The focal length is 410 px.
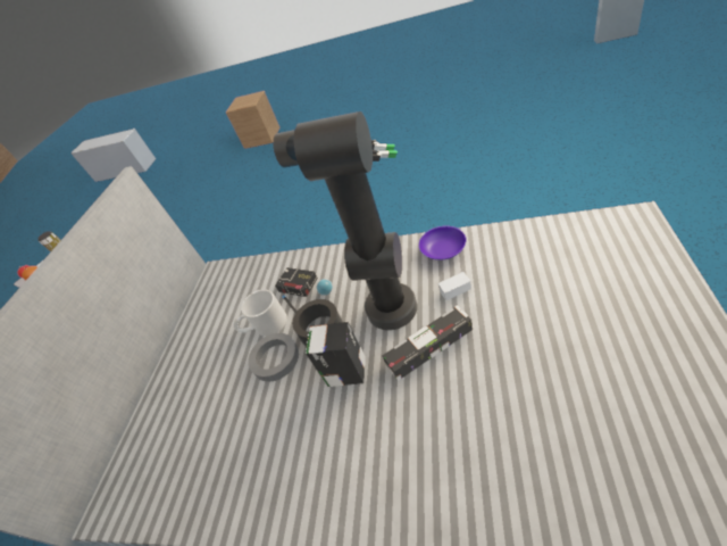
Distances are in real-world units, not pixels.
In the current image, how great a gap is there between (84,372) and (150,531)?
34.1 centimetres

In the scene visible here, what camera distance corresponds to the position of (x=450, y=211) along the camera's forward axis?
2.089m

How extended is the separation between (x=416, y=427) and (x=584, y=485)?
0.268 metres

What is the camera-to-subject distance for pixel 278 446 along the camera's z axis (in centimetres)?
77.3

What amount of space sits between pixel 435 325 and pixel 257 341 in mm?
427

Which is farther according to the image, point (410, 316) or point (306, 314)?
point (306, 314)

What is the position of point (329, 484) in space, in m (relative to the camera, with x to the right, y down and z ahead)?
(-0.058, 0.363, 0.702)

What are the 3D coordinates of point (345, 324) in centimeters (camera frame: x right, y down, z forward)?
(-3.3, 9.7, 76.6)

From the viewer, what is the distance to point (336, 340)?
2.446 feet

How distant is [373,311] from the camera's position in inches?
35.17

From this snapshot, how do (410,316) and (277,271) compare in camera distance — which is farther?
(277,271)

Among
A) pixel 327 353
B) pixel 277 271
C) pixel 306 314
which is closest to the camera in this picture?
pixel 327 353

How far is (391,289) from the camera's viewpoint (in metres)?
0.833

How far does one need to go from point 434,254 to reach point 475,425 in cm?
43.4

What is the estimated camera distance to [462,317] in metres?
0.817

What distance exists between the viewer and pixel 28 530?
0.707 meters

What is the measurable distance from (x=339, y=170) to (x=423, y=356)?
40.0cm

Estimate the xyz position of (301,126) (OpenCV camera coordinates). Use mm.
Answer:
(-92, -217, 604)

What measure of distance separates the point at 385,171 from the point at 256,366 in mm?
1852

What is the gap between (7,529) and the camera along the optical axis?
676mm

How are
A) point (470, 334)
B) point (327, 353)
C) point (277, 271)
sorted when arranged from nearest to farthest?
point (327, 353), point (470, 334), point (277, 271)

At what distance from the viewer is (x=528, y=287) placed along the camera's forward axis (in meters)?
0.872
